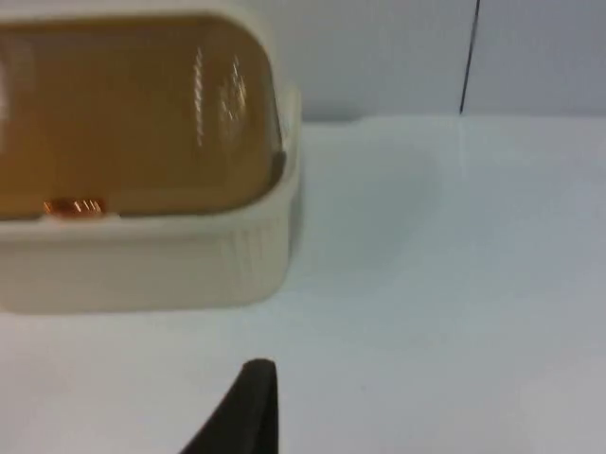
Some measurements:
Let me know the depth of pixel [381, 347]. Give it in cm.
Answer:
51.1
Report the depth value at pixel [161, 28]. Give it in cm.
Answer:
46.2
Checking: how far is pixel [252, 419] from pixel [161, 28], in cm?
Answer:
43.6
